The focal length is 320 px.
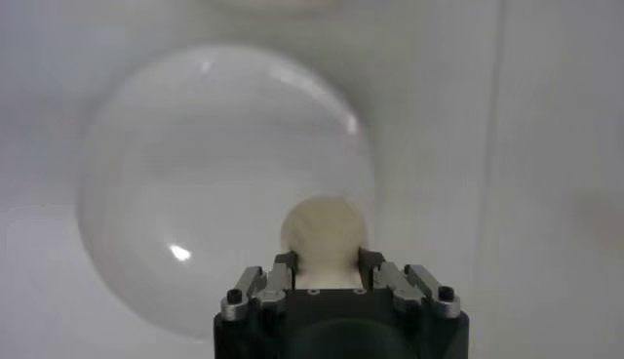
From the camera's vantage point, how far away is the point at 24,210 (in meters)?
0.322

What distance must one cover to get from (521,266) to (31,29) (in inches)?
25.08

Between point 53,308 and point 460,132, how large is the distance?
51.1 centimetres

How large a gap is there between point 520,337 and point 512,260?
0.110 metres

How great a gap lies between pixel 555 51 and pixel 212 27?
1.452 feet

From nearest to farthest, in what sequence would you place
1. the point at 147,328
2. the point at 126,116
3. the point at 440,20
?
the point at 126,116 → the point at 147,328 → the point at 440,20

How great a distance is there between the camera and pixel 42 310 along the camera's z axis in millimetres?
332

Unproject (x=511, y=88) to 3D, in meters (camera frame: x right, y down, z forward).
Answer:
(0.257, -0.127, 0.415)

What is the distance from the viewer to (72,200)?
331mm

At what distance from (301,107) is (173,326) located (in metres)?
0.279

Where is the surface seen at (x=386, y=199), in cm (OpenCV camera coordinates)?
(9.0, 1.7, 40.1)

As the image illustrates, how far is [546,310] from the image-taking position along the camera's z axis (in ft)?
1.481

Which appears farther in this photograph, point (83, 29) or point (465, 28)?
point (465, 28)

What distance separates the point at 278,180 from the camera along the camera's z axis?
0.371 meters

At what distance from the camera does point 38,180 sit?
12.72 inches

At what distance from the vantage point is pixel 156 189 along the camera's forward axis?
34.3 cm

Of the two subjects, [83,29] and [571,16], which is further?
[571,16]

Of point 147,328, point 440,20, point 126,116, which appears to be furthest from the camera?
point 440,20

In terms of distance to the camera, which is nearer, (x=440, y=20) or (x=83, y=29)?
(x=83, y=29)

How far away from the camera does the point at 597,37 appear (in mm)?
438

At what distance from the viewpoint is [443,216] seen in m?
0.420

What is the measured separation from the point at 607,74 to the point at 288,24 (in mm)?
450

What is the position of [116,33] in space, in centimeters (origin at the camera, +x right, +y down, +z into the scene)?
(-20.4, -15.7, 32.8)
